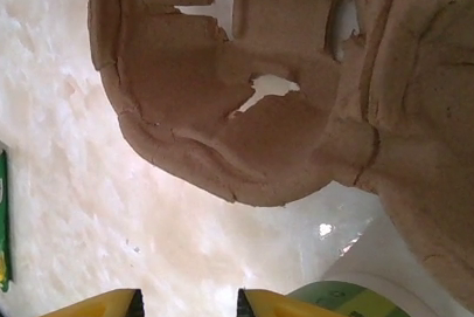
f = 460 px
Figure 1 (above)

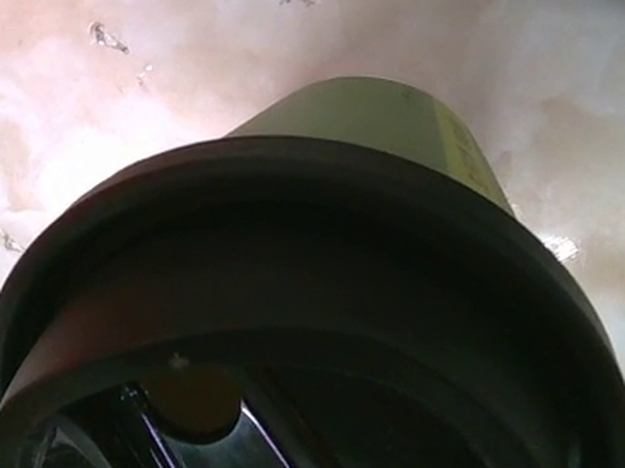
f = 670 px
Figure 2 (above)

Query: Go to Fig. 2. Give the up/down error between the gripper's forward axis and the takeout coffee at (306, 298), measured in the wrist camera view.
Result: 3.4 centimetres up
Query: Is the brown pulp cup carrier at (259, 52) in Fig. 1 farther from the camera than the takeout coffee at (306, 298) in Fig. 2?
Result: yes
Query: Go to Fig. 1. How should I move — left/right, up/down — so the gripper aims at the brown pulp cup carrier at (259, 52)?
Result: 2.7 centimetres to the right / 2.6 centimetres up
